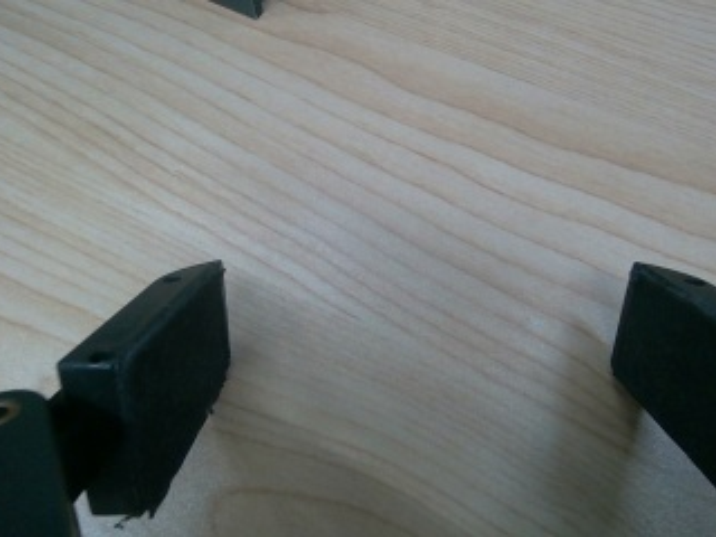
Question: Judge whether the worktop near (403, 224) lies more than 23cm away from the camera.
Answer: Nope.

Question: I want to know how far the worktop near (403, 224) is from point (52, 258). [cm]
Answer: Just about 8.5cm.

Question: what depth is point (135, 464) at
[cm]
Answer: Depth: 6.4cm.

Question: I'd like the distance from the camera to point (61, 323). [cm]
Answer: It's roughly 11.1cm from the lens.

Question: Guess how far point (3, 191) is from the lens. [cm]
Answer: 12.8cm or so.

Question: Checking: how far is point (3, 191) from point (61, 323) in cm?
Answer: 4.5cm

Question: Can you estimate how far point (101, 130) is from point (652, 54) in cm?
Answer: It's about 16.2cm.

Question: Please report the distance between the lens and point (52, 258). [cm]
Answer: About 11.9cm.

